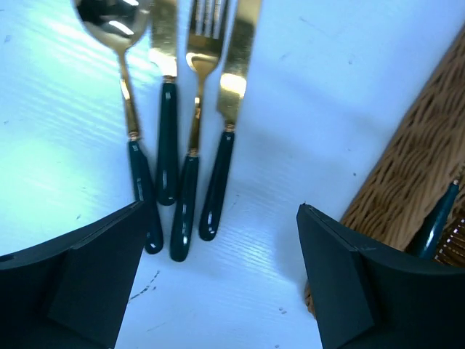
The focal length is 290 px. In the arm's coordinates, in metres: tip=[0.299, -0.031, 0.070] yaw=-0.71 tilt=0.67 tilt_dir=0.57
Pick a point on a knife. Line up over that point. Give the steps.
Knife: at (166, 139)
Where the gripper would land: (206, 181)
Offset right in the image ≈ -0.027 m
Offset up in the image ≈ 0.031 m
Image right, in the arm's axes = (cos(yaw), sin(yaw)) = (cos(-0.71), sin(-0.71)) = (0.758, -0.652)
Image up, in the arm's axes = (-sin(yaw), cos(yaw)) = (0.652, 0.758)
Move = offset right * image right + offset up * image up = -0.027 * (0.758, -0.652) + 0.031 * (0.652, 0.758) = (0.000, 0.041) m
New position = tip + move = (0.299, -0.031) + (0.000, 0.041) = (0.299, 0.010) m
Length of the move = sqrt(0.000^2 + 0.041^2) = 0.041 m
Lined up before moving (within 0.02 m)? 0.041 >= 0.02, so no
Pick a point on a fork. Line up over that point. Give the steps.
Fork: at (195, 109)
Where the gripper would land: (206, 181)
Offset right in the image ≈ -0.007 m
Offset up in the image ≈ 0.049 m
Image right, in the arm's axes = (cos(yaw), sin(yaw)) = (cos(-0.71), sin(-0.71)) = (0.758, -0.652)
Image up, in the arm's axes = (-sin(yaw), cos(yaw)) = (0.652, 0.758)
Move = offset right * image right + offset up * image up = -0.007 * (0.758, -0.652) + 0.049 * (0.652, 0.758) = (0.027, 0.042) m
New position = tip + move = (0.299, -0.031) + (0.027, 0.042) = (0.326, 0.011) m
Length of the move = sqrt(0.027^2 + 0.042^2) = 0.050 m
Lined up before moving (within 0.02 m)? 0.050 >= 0.02, so no
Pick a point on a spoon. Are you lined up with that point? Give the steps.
Spoon: at (125, 81)
Where the gripper would land: (206, 181)
Offset right in the image ≈ -0.050 m
Offset up in the image ≈ 0.068 m
Image right, in the arm's axes = (cos(yaw), sin(yaw)) = (cos(-0.71), sin(-0.71)) = (0.758, -0.652)
Image up, in the arm's axes = (-sin(yaw), cos(yaw)) = (0.652, 0.758)
Move = offset right * image right + offset up * image up = -0.050 * (0.758, -0.652) + 0.068 * (0.652, 0.758) = (0.006, 0.084) m
New position = tip + move = (0.299, -0.031) + (0.006, 0.084) = (0.305, 0.053) m
Length of the move = sqrt(0.006^2 + 0.084^2) = 0.084 m
Lined up (within 0.02 m)? 0.084 >= 0.02, so no
